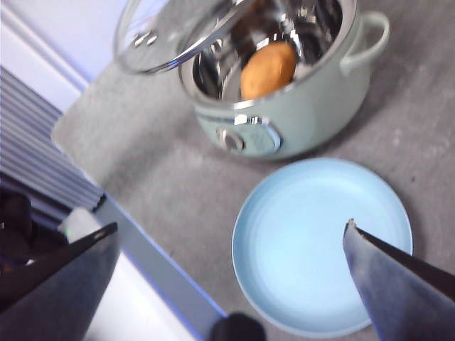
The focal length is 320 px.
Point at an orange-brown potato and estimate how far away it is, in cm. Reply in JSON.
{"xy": [268, 69], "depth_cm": 41.5}
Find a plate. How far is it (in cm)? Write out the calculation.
Location: (320, 242)
Opposite edges: (271, 322), (364, 167)
Size in pixels = √((364 - 271)² + (322 - 167)²) = 181 px
Real size ≈ 20.3 cm
Depth = focal length × real size / size in pixels = 320 × 20.3 / 181 = 35.9 cm
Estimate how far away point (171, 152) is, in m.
0.572
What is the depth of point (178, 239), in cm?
47.3
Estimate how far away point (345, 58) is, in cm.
34.2
